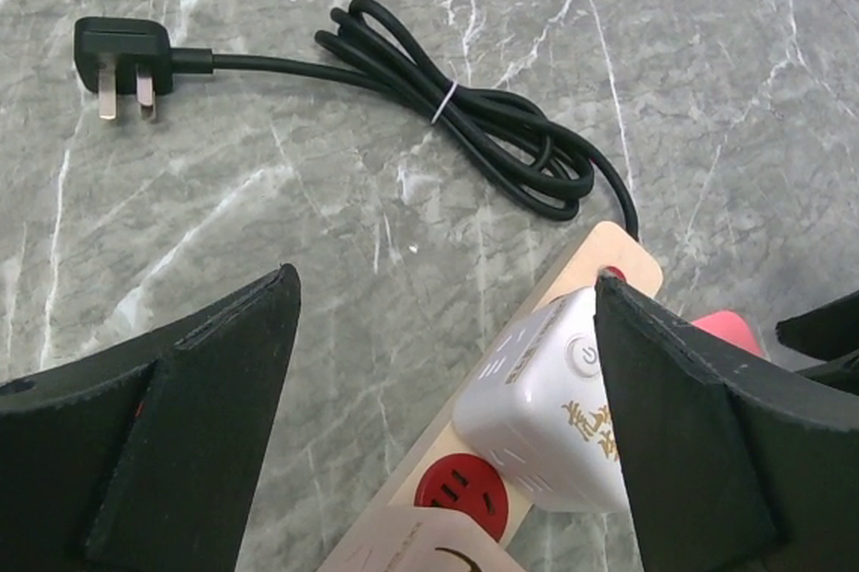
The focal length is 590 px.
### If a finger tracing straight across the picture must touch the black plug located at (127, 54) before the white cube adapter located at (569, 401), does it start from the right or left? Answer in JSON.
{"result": "left"}

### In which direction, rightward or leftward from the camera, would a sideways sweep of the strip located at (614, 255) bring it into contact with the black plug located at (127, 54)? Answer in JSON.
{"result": "leftward"}

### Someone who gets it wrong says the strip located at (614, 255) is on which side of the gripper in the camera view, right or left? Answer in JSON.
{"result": "left"}

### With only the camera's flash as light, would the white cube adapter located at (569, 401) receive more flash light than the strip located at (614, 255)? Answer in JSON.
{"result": "yes"}

